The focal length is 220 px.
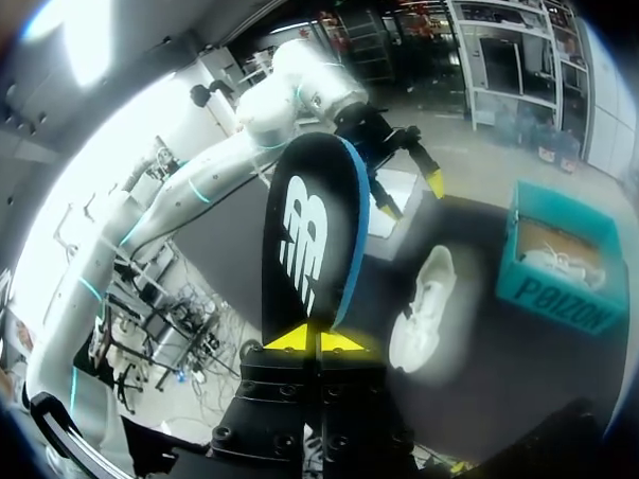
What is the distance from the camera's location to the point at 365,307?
0.559 metres

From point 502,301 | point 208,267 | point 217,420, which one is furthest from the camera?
point 217,420

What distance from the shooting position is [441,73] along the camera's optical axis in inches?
123.20

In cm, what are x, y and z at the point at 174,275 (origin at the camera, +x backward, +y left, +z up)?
(-254.1, 196.0, -47.0)

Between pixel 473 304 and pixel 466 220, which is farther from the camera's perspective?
pixel 466 220

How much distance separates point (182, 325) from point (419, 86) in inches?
214.47

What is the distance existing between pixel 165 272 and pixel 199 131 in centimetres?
288.1

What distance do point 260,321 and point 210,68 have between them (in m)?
5.189

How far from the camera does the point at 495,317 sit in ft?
1.269

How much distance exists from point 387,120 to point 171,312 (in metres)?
3.702

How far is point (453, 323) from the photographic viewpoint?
433 millimetres

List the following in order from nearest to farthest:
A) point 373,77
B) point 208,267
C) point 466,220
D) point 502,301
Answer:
1. point 502,301
2. point 466,220
3. point 208,267
4. point 373,77

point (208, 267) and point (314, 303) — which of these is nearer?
point (314, 303)

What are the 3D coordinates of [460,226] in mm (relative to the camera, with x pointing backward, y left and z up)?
(-585, -430, 42)

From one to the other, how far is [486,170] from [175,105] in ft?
16.618

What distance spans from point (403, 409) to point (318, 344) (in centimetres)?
45.1

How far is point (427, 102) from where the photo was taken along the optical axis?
290.5 centimetres

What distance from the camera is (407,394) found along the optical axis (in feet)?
1.230

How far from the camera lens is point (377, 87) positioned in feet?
13.935

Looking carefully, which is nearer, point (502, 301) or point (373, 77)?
point (502, 301)

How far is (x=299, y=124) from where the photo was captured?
399.3 centimetres

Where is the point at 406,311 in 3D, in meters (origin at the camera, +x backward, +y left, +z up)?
(-0.459, -0.196, -0.160)

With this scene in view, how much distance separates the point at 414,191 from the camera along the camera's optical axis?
0.645 meters
